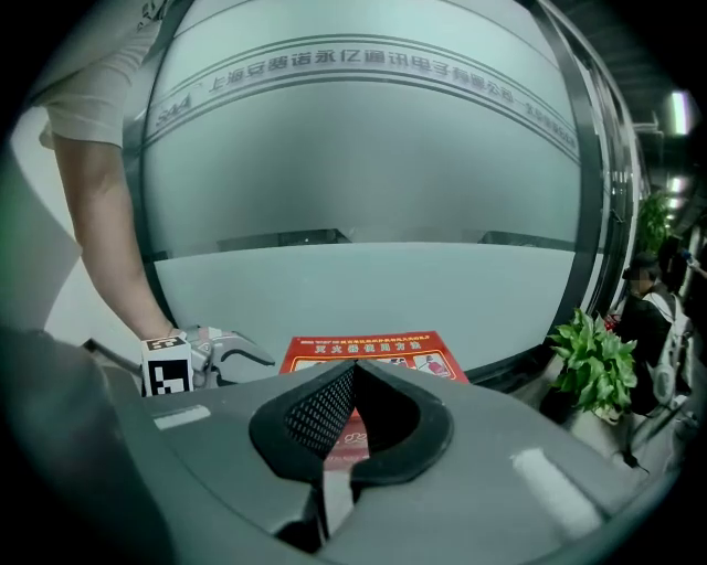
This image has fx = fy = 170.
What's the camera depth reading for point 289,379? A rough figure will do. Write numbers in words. Seventy-six millimetres
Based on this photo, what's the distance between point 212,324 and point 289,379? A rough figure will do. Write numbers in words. Six hundred forty-four millimetres
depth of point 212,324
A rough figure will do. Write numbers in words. Four hundred eighty-five millimetres
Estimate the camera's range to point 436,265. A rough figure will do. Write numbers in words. Four hundred seventy-three millimetres
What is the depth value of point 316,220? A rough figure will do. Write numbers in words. Four hundred seventeen millimetres
